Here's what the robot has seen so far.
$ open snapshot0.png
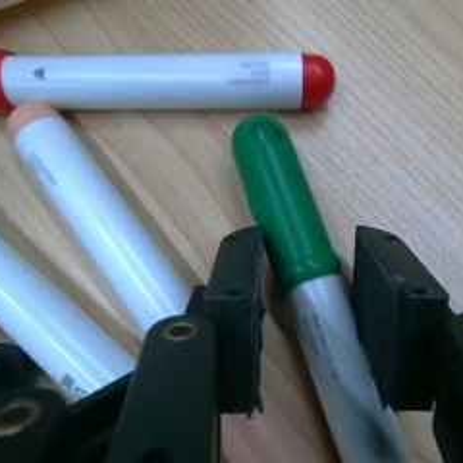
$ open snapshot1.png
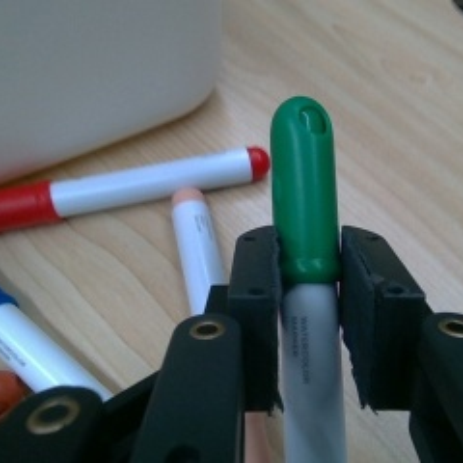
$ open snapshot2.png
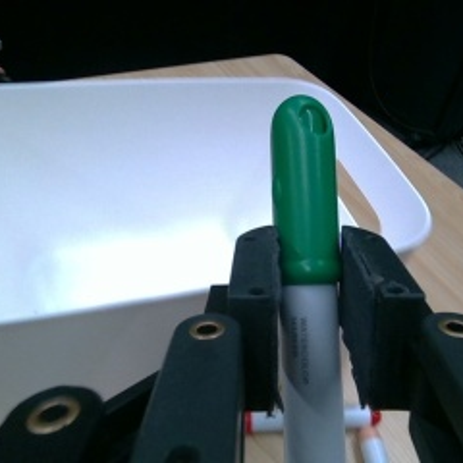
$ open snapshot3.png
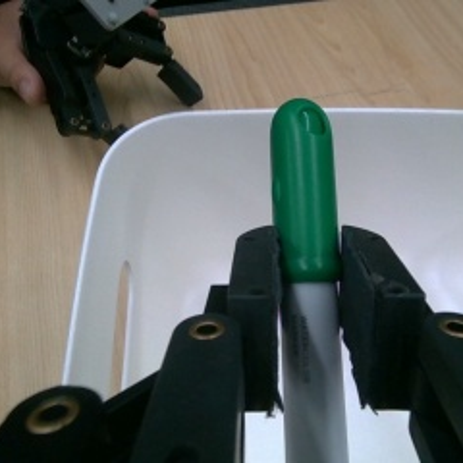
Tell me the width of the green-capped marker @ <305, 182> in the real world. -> 0.6 inches
